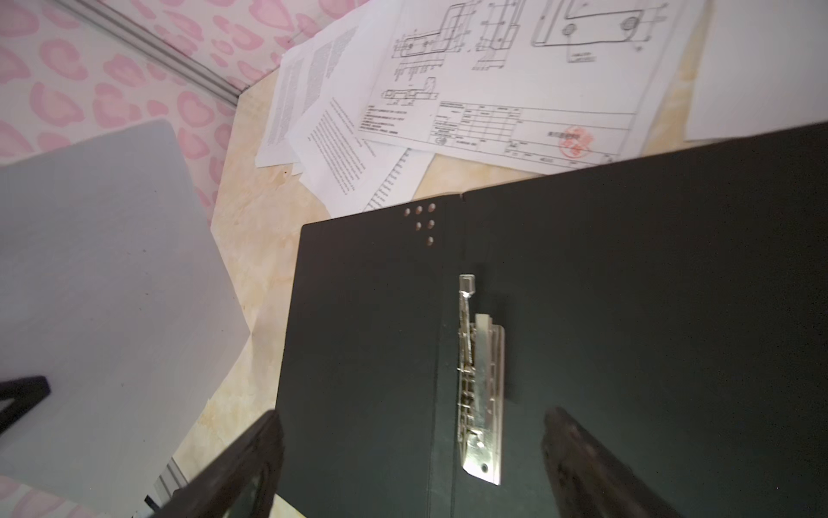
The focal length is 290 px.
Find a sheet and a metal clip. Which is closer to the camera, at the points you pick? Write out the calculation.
Sheet: pixel (530, 85), depth ≈ 23.6 cm
Metal clip: pixel (481, 335), depth ≈ 20.7 cm
Compare the depths: 20.7 < 23.6
Closer to the camera: metal clip
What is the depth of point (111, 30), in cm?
53.9
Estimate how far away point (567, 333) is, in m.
0.188
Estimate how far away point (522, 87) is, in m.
0.240
